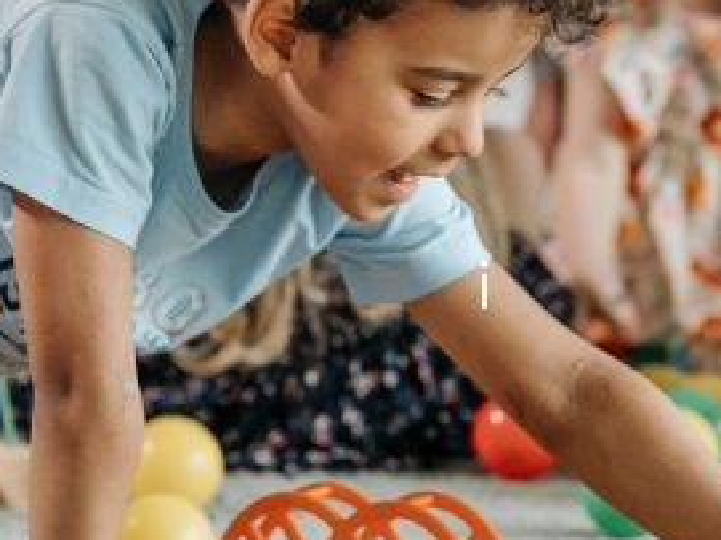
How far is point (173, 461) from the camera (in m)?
2.215
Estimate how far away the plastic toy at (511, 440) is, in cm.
241.6
